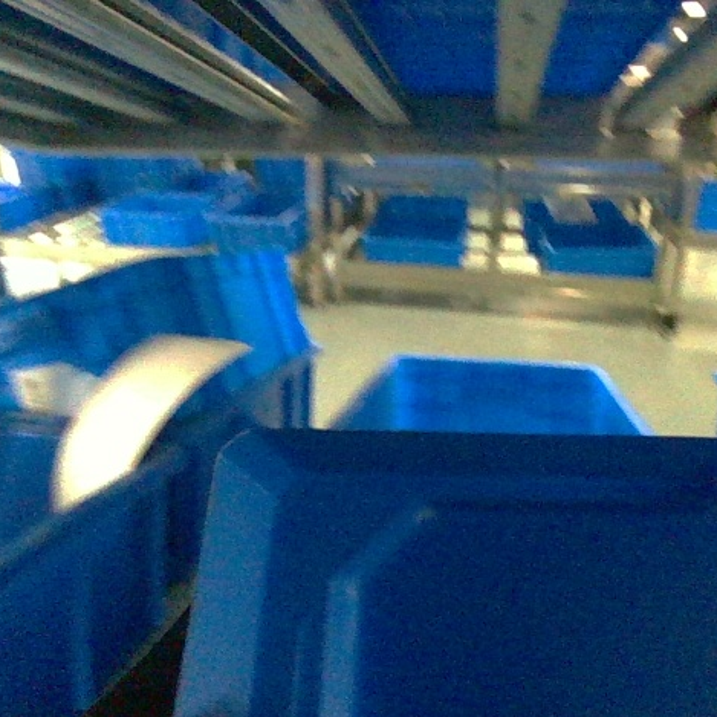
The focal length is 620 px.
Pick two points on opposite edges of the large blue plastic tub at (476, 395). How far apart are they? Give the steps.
Real span ≈ 32.1 cm
Edge pixels: (360, 392), (625, 399)
Span in pixels = √((625 - 360)² + (399 - 392)²) = 265 px
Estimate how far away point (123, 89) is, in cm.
69.1
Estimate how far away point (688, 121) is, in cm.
74.4
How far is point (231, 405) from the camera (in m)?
0.641
